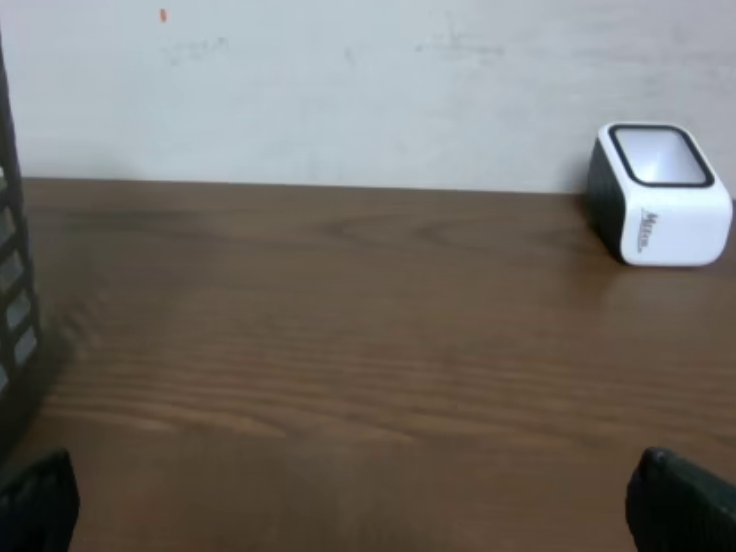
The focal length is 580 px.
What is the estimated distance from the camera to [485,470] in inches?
11.89

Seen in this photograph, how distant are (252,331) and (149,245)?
154 millimetres

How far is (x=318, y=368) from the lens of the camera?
1.190 feet

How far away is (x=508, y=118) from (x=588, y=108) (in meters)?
0.077

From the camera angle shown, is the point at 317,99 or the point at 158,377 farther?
the point at 317,99

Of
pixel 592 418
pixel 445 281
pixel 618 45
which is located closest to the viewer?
pixel 592 418

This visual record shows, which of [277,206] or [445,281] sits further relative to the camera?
[277,206]

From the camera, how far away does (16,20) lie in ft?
1.760

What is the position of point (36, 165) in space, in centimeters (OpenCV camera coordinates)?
(-35.8, -12.0, 61.0)

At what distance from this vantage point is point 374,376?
360 millimetres

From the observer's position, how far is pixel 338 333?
15.52 inches

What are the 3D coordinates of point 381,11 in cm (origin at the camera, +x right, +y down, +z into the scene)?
(1.2, -24.1, 52.7)

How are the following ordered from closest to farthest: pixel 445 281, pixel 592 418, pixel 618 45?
pixel 592 418 → pixel 445 281 → pixel 618 45

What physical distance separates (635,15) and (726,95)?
0.419ft

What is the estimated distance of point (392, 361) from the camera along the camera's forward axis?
37.1 cm

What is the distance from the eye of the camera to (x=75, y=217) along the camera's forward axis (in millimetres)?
523

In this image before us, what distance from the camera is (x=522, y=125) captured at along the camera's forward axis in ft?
1.906

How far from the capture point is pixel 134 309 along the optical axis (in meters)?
0.405

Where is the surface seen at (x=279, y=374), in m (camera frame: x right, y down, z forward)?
(-0.055, 0.060, 0.356)

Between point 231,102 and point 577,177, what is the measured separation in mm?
362

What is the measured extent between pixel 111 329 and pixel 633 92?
0.512 metres

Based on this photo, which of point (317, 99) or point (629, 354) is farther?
point (317, 99)

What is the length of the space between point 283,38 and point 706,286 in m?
0.425
